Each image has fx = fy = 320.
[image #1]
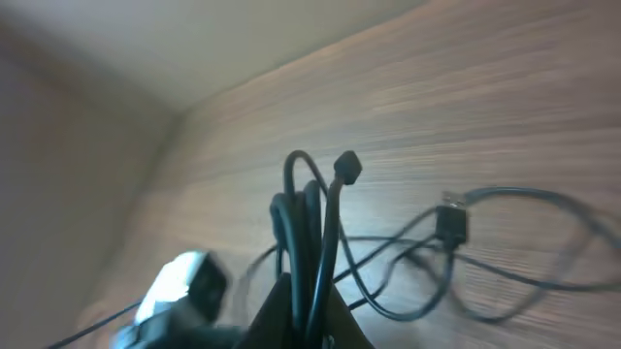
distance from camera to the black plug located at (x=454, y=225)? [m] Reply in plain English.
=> Looks like 0.277 metres.
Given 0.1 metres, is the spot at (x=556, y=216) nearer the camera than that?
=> no
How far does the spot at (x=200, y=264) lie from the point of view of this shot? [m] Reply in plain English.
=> The spot at (x=200, y=264) sits about 0.237 metres away.
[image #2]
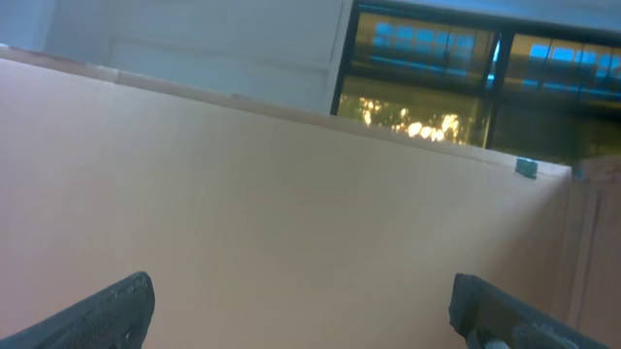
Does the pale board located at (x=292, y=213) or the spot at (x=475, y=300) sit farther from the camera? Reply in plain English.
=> Farther: the pale board located at (x=292, y=213)
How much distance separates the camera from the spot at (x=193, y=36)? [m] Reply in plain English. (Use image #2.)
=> 2.215 metres, roughly.
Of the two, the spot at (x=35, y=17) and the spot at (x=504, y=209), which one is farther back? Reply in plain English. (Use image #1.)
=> The spot at (x=35, y=17), it's more distant.
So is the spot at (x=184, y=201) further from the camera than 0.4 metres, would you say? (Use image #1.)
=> yes
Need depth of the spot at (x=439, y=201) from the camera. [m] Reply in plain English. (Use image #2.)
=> I'd say 0.696 metres.
